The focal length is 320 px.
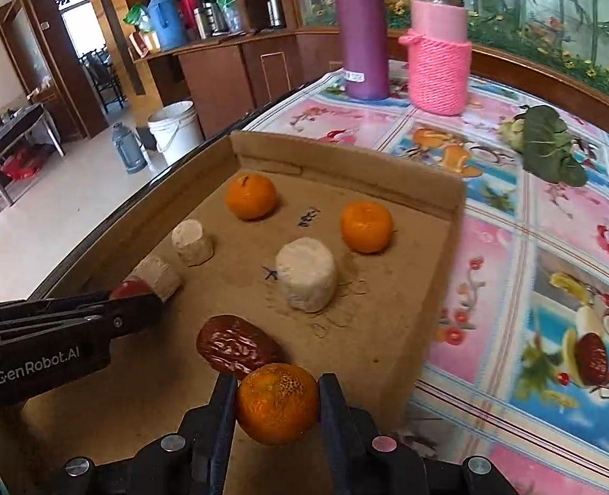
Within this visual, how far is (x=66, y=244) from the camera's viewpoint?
5.046 ft

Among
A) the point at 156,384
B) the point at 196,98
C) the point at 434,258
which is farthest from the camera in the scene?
the point at 196,98

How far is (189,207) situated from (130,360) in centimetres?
13.7

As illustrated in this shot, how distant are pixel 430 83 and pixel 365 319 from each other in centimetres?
31.4

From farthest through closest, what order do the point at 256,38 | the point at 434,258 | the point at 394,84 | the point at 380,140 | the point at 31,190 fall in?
the point at 31,190, the point at 256,38, the point at 394,84, the point at 380,140, the point at 434,258

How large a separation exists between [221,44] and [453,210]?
140.8 cm

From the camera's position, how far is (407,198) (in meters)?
0.23

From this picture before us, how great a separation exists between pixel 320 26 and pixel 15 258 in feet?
7.60

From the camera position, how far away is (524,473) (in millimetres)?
100

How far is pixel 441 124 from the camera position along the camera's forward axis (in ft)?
1.11

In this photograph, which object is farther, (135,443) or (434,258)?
(434,258)

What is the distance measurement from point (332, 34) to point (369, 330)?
1.33m

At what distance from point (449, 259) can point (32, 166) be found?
4106 millimetres

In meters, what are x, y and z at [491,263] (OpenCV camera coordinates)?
(0.126, 0.006, 0.191)

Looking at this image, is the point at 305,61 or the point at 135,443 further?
the point at 305,61

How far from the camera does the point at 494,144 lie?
304mm

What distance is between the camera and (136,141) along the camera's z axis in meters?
1.87

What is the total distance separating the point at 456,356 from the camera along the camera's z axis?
0.15 metres

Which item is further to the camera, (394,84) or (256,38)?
(256,38)

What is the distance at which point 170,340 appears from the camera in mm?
169

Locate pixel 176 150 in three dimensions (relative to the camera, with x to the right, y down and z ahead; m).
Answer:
(-0.728, -0.594, 1.733)

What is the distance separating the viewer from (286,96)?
0.41 metres

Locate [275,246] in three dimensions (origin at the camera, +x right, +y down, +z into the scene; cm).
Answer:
(-1.9, -0.1, 21.2)
